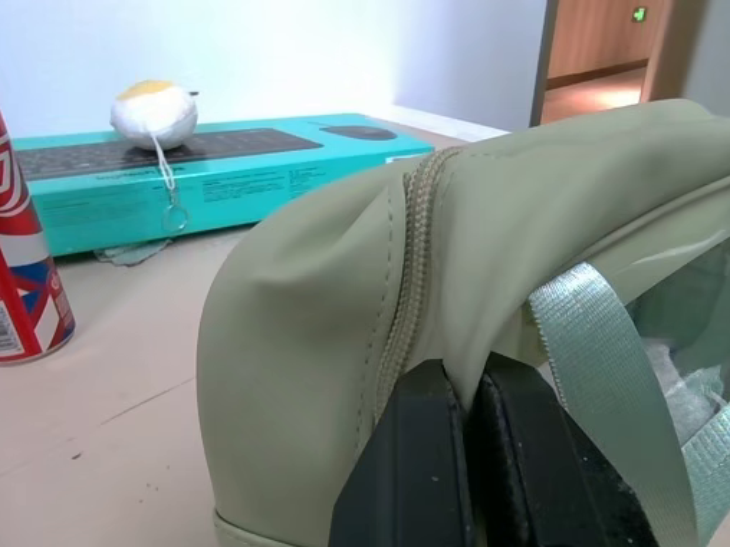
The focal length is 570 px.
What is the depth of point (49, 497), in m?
0.226
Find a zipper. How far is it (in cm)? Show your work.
Pixel: (421, 183)
Opposite edges: (375, 418), (434, 154)
Span in the image = sqrt((434 - 375)^2 + (418 - 154)^2) = 271 px
Real span: about 5.5 cm
Depth = focal length * real span / span in the image = 570 * 5.5 / 271 = 11.6 cm
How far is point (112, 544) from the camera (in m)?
0.209
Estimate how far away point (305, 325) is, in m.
0.115
